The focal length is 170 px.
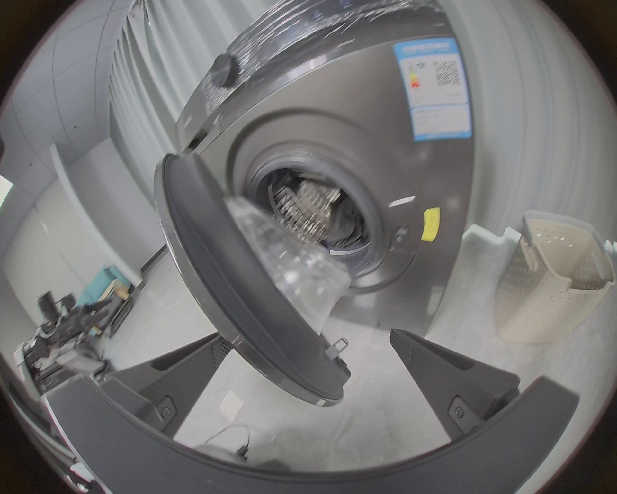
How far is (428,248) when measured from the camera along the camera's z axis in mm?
239

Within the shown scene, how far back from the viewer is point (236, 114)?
8.78 inches

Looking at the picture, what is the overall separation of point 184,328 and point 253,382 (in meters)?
0.780

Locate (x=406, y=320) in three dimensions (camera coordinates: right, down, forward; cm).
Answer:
(27.9, 21.3, 41.2)

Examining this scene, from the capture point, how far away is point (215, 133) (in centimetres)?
27.1

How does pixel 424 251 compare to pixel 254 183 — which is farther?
pixel 254 183

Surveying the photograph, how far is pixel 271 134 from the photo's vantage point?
0.239 metres

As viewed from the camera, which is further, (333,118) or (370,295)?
(370,295)

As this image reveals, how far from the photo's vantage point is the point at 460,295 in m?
0.508

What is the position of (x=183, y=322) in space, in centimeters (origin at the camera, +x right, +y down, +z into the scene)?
(-95.5, 57.5, 100.9)

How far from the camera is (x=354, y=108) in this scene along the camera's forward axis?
0.160m

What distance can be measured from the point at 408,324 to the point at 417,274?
9.29 inches

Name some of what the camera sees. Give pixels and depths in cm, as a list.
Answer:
- drum [334,231]: 47.4 cm

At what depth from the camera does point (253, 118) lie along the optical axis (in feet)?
0.725

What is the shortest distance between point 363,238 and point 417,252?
18.6 cm

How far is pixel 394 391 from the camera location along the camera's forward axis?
0.381 metres

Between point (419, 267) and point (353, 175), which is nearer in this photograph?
point (353, 175)

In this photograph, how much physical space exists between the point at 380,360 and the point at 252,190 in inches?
25.56
